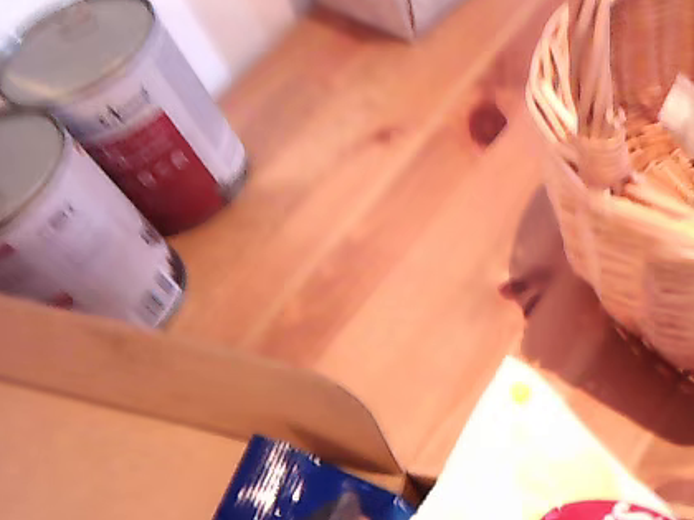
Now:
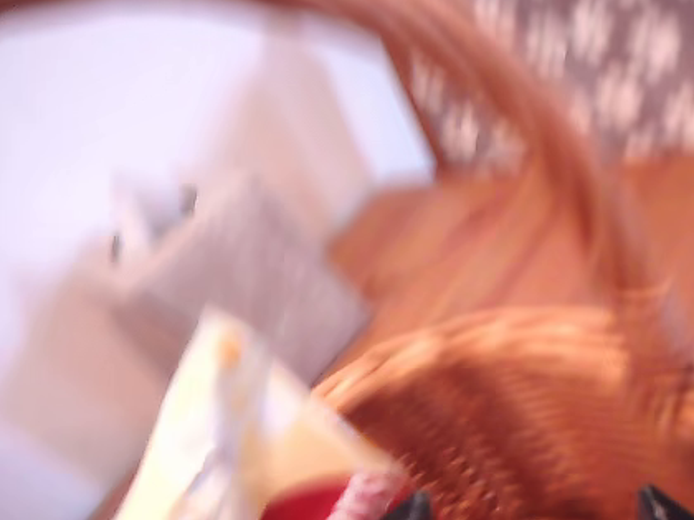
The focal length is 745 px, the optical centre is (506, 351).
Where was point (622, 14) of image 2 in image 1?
out of view
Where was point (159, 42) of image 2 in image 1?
out of view
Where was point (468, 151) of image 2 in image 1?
out of view
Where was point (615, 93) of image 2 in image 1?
out of view
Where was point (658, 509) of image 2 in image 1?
on the gripper
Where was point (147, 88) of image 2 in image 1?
out of view
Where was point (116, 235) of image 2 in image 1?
out of view
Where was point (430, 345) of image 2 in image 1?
out of view
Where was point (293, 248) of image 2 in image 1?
out of view
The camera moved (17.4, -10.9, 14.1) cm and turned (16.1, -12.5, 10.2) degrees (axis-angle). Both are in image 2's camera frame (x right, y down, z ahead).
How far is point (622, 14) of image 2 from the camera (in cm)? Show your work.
In image 1: out of view, so can't triangulate
Depth ≈ 43.6 cm
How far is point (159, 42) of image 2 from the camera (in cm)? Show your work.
In image 1: out of view, so can't triangulate
Depth ≈ 50.2 cm
